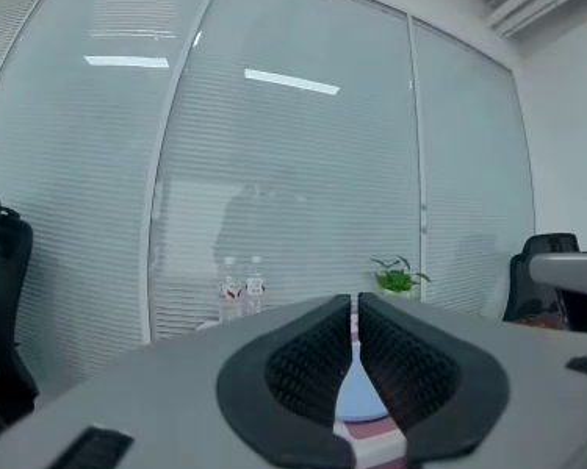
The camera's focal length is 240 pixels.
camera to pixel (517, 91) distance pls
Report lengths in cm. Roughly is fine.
About 106 centimeters
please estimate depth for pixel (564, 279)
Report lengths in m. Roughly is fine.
About 0.10 meters
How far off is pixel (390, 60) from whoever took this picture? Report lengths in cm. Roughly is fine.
About 89 centimeters
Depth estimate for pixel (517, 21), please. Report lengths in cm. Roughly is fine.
About 79 centimeters
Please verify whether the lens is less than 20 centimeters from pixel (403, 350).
Yep
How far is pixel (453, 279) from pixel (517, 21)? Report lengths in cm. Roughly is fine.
About 209 centimeters
